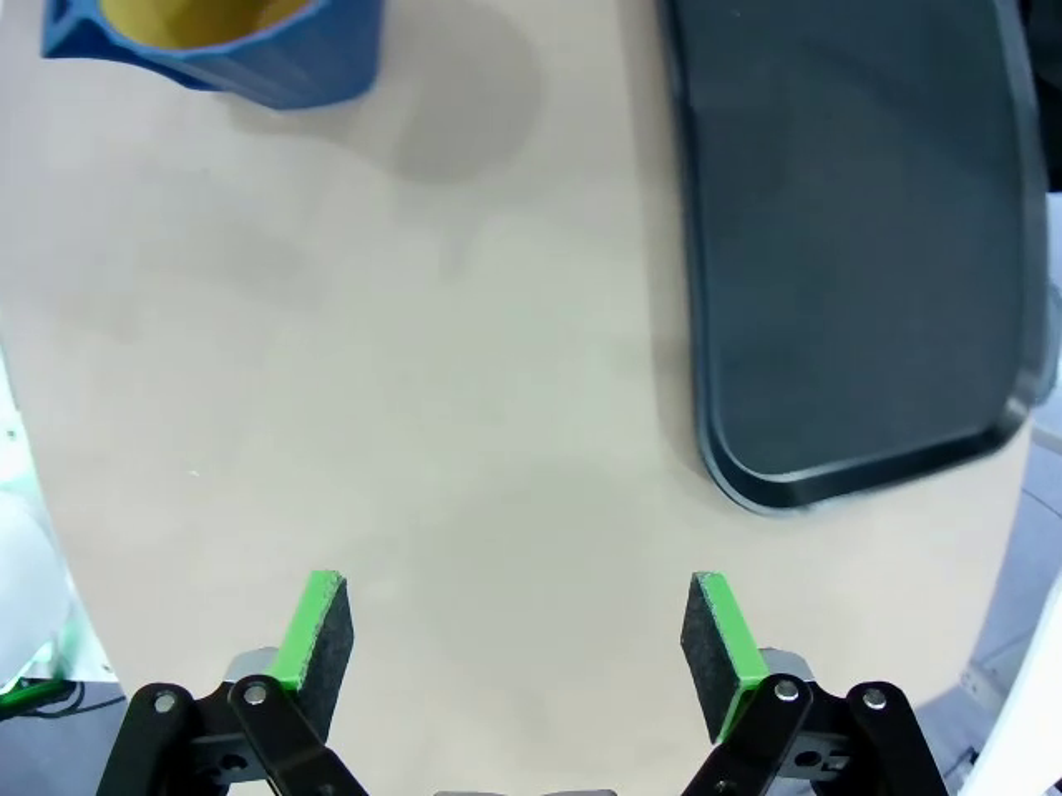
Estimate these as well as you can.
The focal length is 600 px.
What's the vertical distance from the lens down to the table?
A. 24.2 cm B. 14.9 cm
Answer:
A
